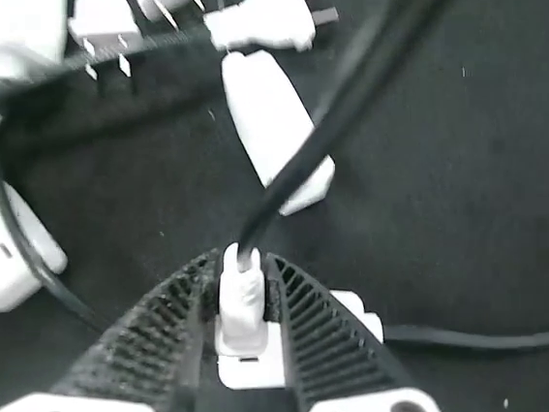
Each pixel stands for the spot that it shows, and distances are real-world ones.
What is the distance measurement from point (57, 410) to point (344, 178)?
125mm

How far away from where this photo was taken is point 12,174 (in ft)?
0.53

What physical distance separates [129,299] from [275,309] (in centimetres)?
6.8

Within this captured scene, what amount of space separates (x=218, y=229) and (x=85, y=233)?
48mm

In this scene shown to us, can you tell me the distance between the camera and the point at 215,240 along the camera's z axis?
16.3cm

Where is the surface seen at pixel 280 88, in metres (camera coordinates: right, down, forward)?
(0.002, -0.038, 0.142)

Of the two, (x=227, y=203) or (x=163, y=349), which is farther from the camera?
(x=227, y=203)

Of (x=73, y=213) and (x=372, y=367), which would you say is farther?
(x=73, y=213)

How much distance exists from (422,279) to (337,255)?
0.109 feet

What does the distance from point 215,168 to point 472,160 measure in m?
0.10

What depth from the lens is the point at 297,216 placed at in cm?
16.7

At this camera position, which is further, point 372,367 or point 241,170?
point 241,170

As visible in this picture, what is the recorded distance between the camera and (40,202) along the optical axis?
160 mm

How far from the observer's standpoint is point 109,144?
0.17 metres

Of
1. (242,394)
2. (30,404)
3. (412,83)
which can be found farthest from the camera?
(412,83)

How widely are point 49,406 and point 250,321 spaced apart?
5.3 cm

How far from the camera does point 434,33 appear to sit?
7.23 inches

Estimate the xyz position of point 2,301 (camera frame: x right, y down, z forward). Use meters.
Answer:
(-0.088, 0.031, 0.142)

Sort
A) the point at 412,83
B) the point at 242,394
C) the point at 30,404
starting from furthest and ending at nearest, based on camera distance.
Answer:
1. the point at 412,83
2. the point at 242,394
3. the point at 30,404

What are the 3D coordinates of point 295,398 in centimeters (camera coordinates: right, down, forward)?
(0.4, 3.6, 8.2)

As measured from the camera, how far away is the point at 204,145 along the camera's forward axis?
16.8cm

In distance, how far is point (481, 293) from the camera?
0.17m

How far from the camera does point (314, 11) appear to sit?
0.593ft
